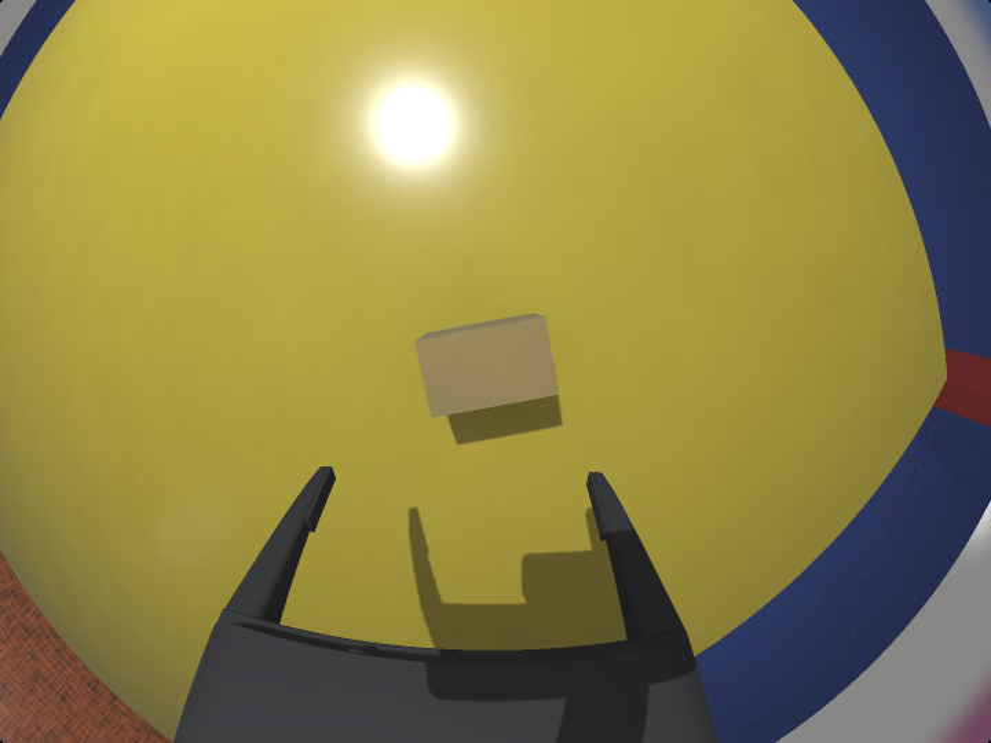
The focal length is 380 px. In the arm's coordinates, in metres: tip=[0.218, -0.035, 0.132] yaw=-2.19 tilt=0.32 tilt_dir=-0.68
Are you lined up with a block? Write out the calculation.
Block: at (486, 365)
Where the gripper would land: (466, 412)
Offset right in the image ≈ 0.010 m
Offset up in the image ≈ 0.032 m
Image right, in the arm's axes = (cos(yaw), sin(yaw)) = (cos(-2.19), sin(-2.19)) = (-0.580, -0.814)
Image up, in the arm's axes = (-sin(yaw), cos(yaw)) = (0.814, -0.580)
Move = offset right · image right + offset up · image up = 0.010 · (-0.580, -0.814) + 0.032 · (0.814, -0.580) = (0.020, -0.027) m
Target = tip + move = (0.218, -0.035) + (0.020, -0.027) = (0.238, -0.062) m
Length of the move = √(0.020² + (-0.027)²) = 0.034 m
Lined up (within 0.02 m)? 0.034 ≥ 0.02, so no
